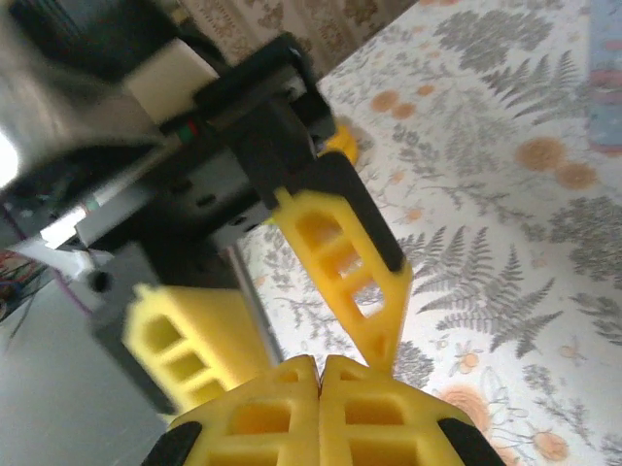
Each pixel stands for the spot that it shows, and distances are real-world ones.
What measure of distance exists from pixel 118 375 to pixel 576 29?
69.0cm

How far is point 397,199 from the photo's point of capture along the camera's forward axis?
16.46 inches

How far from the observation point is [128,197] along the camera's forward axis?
108 mm

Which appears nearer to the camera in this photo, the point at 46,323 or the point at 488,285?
the point at 488,285

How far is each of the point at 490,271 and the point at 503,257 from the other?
0.02 m

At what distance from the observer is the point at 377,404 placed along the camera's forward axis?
7.1 cm

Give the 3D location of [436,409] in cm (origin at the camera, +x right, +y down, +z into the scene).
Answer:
(2.1, 3.1, 6.5)

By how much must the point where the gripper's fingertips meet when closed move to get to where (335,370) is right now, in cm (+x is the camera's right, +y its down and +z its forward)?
(0.4, -0.6, -1.1)

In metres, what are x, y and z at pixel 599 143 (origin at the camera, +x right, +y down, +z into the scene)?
(0.250, -0.079, 0.329)

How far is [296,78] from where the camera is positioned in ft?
0.39

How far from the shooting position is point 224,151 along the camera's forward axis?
4.23 inches

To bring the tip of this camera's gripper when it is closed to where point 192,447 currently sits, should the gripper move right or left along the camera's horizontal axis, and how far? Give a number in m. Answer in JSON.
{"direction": "left", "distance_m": 0.019}

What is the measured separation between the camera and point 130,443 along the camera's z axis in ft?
1.40

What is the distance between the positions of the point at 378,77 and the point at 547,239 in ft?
1.11

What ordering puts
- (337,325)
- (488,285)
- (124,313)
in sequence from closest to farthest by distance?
(124,313), (488,285), (337,325)

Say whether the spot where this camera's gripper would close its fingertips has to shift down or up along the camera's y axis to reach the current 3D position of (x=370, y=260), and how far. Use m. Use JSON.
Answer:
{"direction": "up", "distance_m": 0.028}

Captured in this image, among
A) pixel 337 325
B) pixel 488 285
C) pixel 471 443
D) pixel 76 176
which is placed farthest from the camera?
pixel 337 325

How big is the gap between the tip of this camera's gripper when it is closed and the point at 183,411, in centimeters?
4.5

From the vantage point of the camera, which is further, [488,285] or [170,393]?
[488,285]

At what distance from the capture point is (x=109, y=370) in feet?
1.66

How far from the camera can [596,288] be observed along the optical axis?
0.28 meters

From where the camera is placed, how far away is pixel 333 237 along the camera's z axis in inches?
4.43

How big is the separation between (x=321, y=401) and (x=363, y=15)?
72.3 cm

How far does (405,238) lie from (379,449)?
34.1 centimetres

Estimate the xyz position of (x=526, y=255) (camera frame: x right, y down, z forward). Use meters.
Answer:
(0.182, 0.020, 0.322)

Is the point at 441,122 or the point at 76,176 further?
the point at 441,122

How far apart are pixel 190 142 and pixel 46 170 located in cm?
4.7
